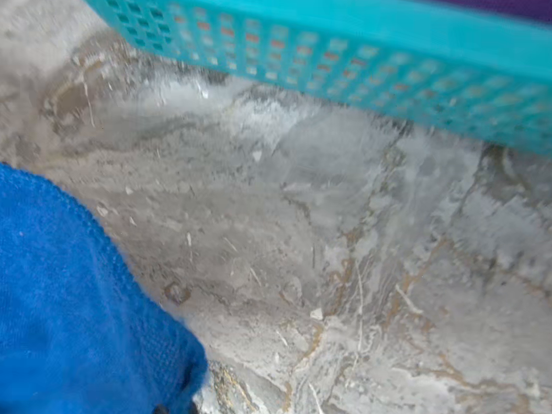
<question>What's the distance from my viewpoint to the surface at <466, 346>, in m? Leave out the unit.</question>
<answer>0.204</answer>
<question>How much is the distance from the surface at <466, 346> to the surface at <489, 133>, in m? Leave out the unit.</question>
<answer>0.097</answer>
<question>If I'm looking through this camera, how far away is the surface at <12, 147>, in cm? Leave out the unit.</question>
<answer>18.6</answer>
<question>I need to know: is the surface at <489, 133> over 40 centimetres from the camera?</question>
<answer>no</answer>
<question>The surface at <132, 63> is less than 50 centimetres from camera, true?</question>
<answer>yes</answer>
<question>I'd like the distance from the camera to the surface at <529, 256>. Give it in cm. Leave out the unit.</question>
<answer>21.6</answer>
